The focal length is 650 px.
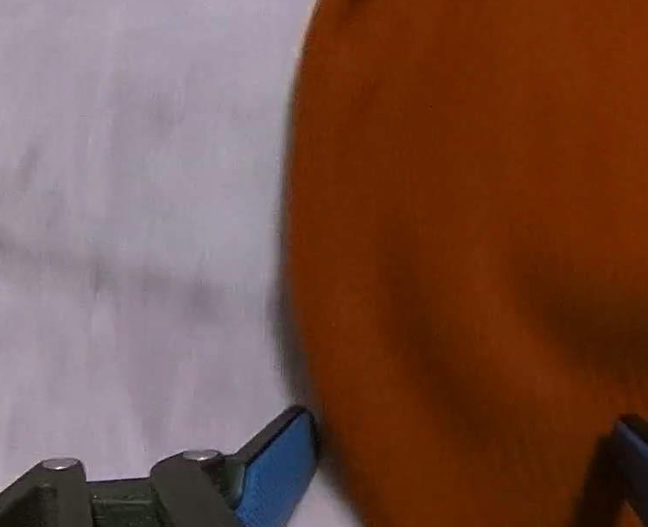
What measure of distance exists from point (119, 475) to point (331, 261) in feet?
0.229

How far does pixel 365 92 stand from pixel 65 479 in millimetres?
115

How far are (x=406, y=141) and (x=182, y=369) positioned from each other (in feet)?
0.252

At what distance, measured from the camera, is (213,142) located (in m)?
0.166

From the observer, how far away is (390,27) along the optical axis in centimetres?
17.1

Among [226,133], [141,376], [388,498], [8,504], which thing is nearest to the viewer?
[8,504]

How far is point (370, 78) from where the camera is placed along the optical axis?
16.3cm

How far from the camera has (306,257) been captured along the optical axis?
0.145 metres

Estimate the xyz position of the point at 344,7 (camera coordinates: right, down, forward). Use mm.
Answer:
(4, -72, 172)

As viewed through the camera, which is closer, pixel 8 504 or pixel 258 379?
pixel 8 504

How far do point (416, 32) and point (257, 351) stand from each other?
0.312ft

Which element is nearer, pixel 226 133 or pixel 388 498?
pixel 388 498

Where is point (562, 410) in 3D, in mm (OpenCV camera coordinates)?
(53, 33, 135)

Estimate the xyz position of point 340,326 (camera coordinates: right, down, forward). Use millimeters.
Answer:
(4, 14, 139)

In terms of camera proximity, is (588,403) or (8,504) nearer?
(8,504)

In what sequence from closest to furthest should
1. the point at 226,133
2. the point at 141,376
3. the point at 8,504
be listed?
1. the point at 8,504
2. the point at 141,376
3. the point at 226,133

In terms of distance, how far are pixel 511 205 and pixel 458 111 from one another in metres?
0.029

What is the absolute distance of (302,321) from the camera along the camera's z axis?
139 millimetres

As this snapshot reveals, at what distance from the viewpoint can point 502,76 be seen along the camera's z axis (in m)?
0.165

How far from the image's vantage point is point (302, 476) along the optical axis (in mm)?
130

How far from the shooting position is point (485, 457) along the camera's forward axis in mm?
131

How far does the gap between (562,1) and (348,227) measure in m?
0.103

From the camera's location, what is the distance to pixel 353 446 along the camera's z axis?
13.0cm
